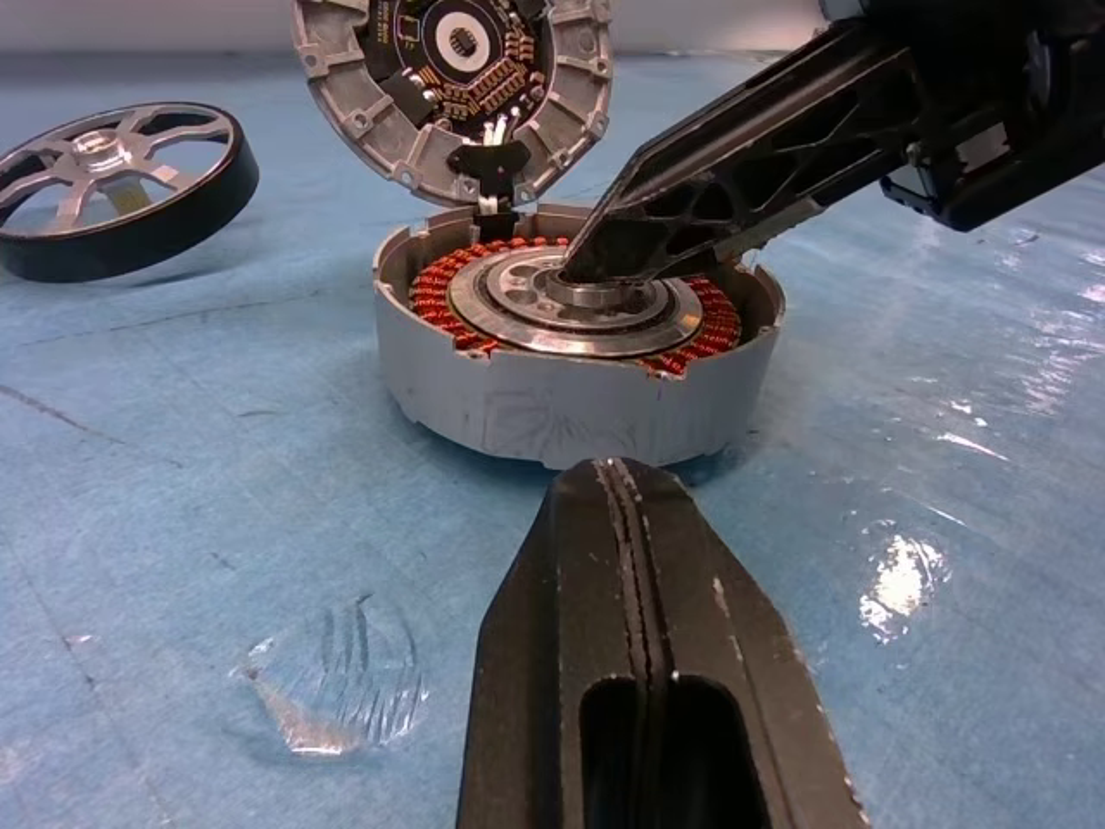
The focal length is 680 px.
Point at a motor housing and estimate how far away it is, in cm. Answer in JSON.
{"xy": [518, 387], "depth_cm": 13.0}
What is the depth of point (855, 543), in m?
0.146
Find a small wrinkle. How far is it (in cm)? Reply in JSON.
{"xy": [327, 674], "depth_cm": 10.4}
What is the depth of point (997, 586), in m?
0.140
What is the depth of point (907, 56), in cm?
11.5
